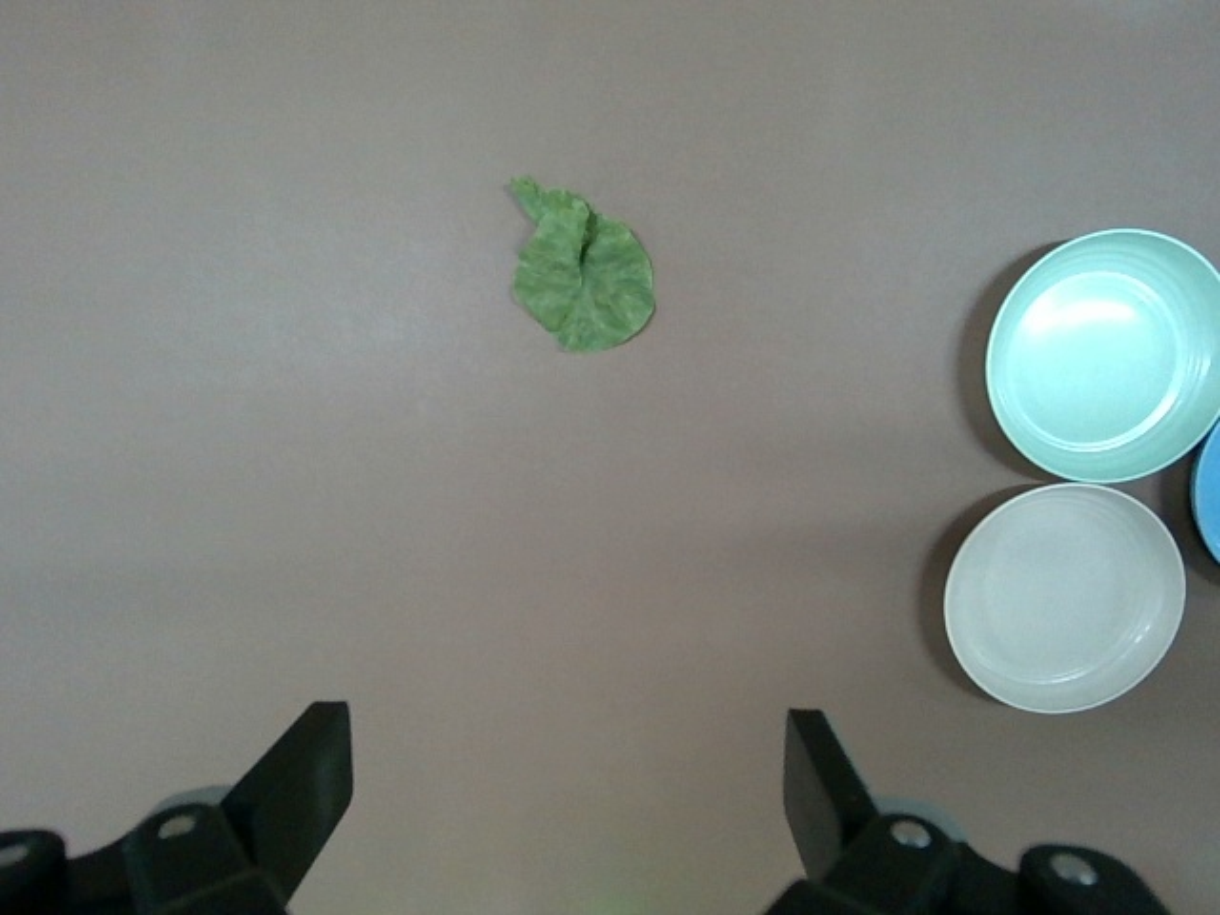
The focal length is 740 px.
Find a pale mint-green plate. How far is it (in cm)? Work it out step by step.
Location: (1102, 351)
Edges: (1102, 231), (1102, 481)
Apparent span = 481 - 231 = 250 px
True span ≈ 19.6 cm
Distance from the camera = focal length * true span / apparent span = 740 * 19.6 / 250 = 58.0 cm
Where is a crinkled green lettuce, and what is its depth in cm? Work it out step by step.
Location: (582, 277)
Edges: (582, 199), (585, 352)
Apparent span = sqrt((585 - 582)^2 + (352 - 199)^2) = 153 px
True span ≈ 11.8 cm
Distance from the camera = focal length * true span / apparent span = 740 * 11.8 / 153 = 57.1 cm
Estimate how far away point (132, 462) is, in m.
0.62
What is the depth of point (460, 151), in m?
0.58
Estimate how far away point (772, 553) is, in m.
0.63
